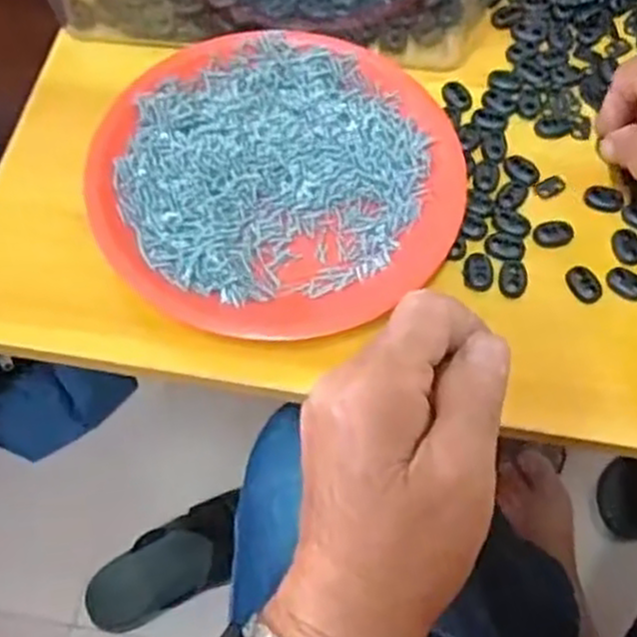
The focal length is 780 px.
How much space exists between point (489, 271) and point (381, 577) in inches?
8.33

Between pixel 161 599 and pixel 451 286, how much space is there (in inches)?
21.19

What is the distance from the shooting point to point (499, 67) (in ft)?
1.573

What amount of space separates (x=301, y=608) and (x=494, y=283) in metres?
0.216

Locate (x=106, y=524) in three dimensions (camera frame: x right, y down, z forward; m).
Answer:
(-0.228, 0.222, 0.841)

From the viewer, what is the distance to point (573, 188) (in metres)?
0.440

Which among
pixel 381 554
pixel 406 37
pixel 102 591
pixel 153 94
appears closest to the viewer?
pixel 381 554

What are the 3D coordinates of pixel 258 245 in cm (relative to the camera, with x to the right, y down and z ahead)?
(-3.2, -3.9, 41.2)

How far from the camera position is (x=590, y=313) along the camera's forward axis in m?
0.407

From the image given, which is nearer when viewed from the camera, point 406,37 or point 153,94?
point 153,94

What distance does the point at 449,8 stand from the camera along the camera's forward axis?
49.2 centimetres

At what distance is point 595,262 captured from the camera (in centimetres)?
41.6

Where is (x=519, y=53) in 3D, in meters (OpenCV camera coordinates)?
(0.125, -0.165, 0.484)

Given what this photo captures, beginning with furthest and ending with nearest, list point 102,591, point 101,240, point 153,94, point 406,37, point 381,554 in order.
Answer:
1. point 102,591
2. point 406,37
3. point 153,94
4. point 101,240
5. point 381,554

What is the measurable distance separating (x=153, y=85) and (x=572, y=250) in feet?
0.812

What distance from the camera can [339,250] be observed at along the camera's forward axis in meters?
0.414

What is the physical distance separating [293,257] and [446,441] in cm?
19.2

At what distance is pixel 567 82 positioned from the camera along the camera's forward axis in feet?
1.555

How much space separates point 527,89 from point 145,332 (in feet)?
0.884

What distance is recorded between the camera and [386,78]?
1.455ft

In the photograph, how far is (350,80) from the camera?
0.446 metres

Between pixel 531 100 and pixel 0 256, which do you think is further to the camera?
pixel 531 100
